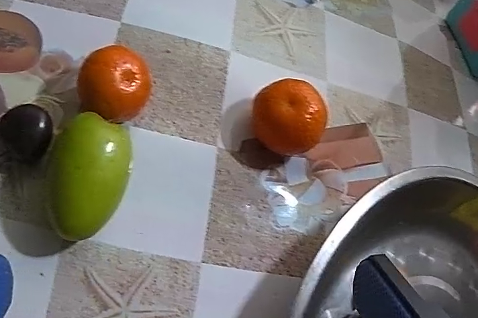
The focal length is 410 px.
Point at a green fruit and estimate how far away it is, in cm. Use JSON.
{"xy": [91, 150], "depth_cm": 16.7}
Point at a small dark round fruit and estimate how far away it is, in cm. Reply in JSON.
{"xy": [24, 129], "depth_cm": 17.9}
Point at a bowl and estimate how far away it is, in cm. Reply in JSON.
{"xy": [464, 253], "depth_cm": 22.4}
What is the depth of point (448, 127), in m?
0.264
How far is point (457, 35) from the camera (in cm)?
30.8
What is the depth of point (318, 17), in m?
0.273
